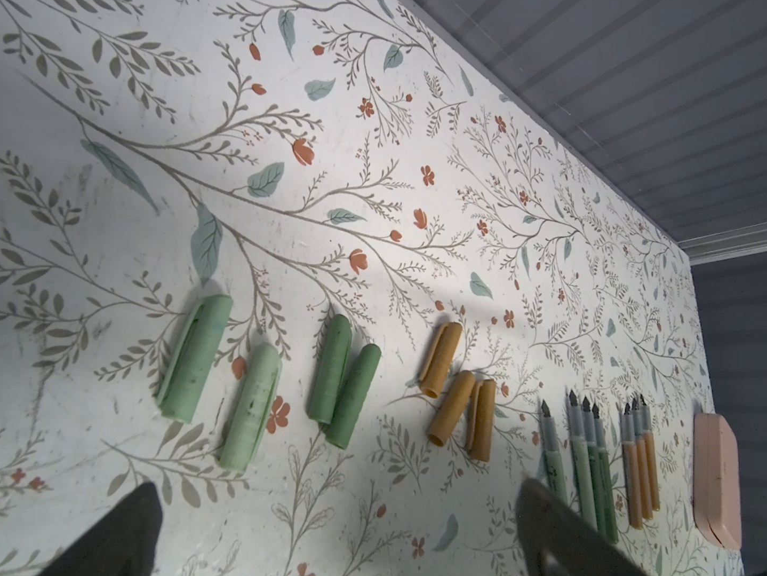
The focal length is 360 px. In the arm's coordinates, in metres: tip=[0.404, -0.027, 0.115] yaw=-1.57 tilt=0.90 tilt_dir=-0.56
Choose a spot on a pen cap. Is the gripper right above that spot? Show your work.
Pen cap: at (188, 369)
Going straight down, the gripper lands at: (232, 456)
Error right in the picture ≈ -0.022 m
Error up in the picture ≈ 0.036 m
Picture right, in the arm's axes = (cos(yaw), sin(yaw)) = (cos(-1.57), sin(-1.57)) = (0.001, -1.000)
Picture up, in the arm's axes = (-sin(yaw), cos(yaw)) = (1.000, 0.001)
Move = error right × picture right + error up × picture up = -0.022 × (0.001, -1.000) + 0.036 × (1.000, 0.001) = (0.036, 0.022) m
Target = tip + move = (0.404, -0.027) + (0.036, 0.022) = (0.440, -0.005) m
Distance to move = √(0.036² + 0.022²) = 0.042 m
Lined up (within 0.02 m)? 0.042 ≥ 0.02, so no
